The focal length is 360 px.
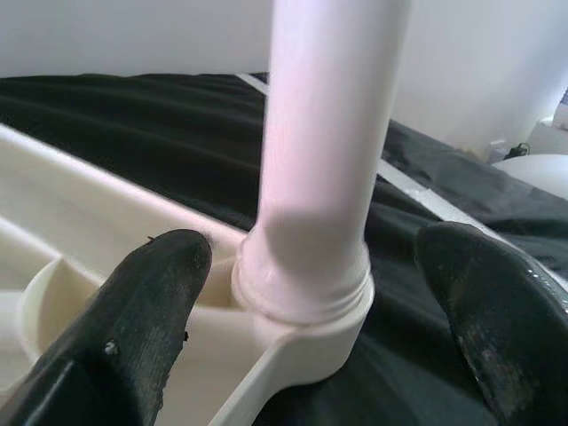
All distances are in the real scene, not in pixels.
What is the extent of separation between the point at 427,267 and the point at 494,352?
0.101 ft

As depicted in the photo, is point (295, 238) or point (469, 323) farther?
point (295, 238)

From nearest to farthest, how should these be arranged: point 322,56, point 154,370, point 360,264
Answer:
1. point 154,370
2. point 322,56
3. point 360,264

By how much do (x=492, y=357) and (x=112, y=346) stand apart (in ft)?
0.23

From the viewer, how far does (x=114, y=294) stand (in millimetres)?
64

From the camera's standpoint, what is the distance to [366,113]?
0.340 feet

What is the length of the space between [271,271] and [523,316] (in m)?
0.08

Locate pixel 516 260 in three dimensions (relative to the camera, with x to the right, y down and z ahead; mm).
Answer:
(47, 10, 71)

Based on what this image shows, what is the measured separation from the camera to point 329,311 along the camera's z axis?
12.7cm

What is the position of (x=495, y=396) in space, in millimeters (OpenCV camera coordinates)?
(43, 38, 72)

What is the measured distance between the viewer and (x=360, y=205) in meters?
0.11

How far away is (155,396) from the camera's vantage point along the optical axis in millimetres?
70

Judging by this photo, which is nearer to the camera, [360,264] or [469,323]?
[469,323]

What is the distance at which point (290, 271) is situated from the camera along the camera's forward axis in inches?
4.73

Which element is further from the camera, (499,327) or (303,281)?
(303,281)

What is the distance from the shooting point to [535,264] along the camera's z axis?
7.1cm

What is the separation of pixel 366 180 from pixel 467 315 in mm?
46

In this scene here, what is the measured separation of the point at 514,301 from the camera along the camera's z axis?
6.7 cm

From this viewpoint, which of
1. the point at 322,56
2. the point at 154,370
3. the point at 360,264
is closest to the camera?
the point at 154,370

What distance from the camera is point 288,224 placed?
11.1 centimetres

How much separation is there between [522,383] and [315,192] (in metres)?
0.06

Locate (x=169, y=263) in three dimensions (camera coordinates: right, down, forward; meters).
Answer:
(-0.025, 0.012, 0.078)

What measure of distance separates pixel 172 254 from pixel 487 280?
0.225ft
